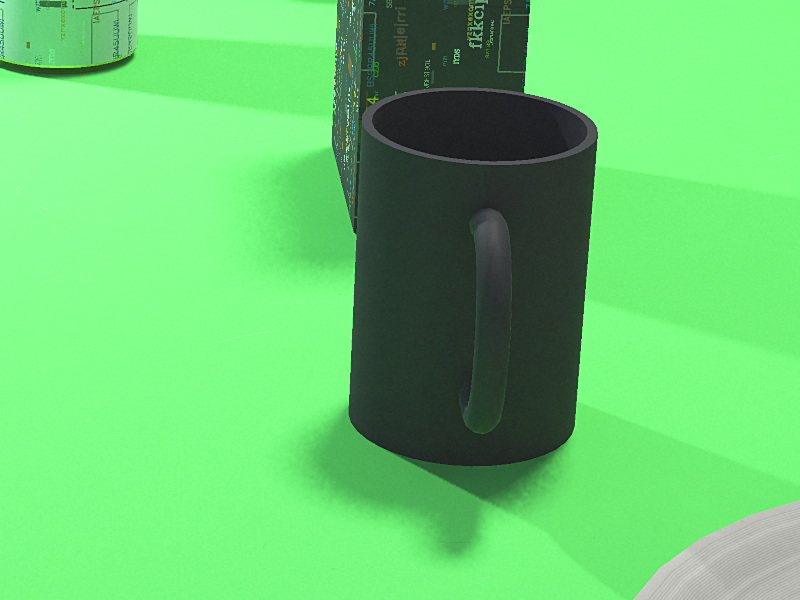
Depth estimate for the mug seen at 470,274, please. Answer: 78.8 cm
teleop here, will the mug seen at 470,274 fit between the pads at 10 cm open? True or false? Answer: true
What's the end-to-end length of the mug seen at 470,274? Answer: 11.6 cm
